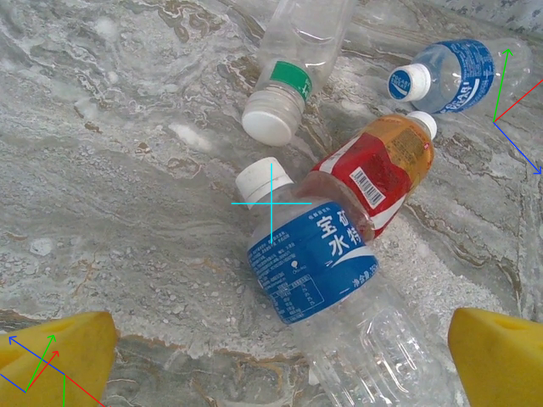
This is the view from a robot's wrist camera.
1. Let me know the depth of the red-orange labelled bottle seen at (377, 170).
About 20.5 centimeters.
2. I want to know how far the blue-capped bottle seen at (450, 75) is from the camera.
About 28.1 centimeters.
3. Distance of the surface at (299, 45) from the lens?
About 24.1 centimeters.
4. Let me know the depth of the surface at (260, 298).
About 21.0 centimeters.
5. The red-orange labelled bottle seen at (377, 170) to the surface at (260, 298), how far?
About 10.8 centimeters.
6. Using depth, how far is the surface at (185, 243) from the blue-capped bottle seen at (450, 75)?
About 25.6 centimeters.
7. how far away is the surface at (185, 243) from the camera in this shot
About 20.8 centimeters.
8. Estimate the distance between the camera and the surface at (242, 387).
About 18.7 centimeters.
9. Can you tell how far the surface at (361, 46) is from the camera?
About 34.3 centimeters.
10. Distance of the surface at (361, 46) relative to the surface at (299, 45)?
About 13.4 centimeters.
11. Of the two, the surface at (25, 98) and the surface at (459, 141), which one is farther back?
The surface at (459, 141).
